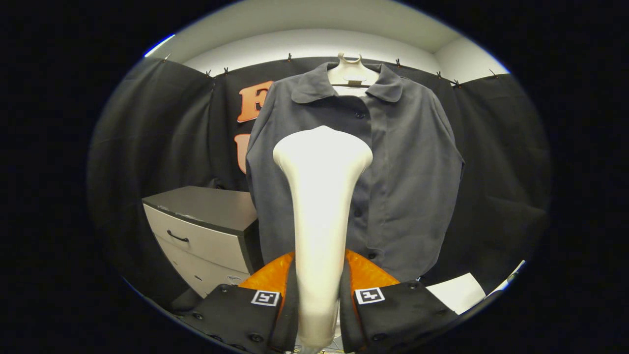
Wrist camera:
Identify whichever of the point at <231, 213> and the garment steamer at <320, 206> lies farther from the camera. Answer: The point at <231, 213>
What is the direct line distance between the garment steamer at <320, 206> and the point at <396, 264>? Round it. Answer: Approximately 29 centimetres
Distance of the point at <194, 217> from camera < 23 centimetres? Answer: No
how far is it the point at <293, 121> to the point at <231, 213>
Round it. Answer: Approximately 32 centimetres
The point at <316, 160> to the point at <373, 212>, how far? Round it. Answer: Approximately 21 centimetres
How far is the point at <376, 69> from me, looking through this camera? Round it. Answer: Approximately 28 centimetres
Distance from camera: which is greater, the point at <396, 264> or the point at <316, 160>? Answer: The point at <396, 264>
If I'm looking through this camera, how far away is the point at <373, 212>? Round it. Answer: Approximately 28 centimetres
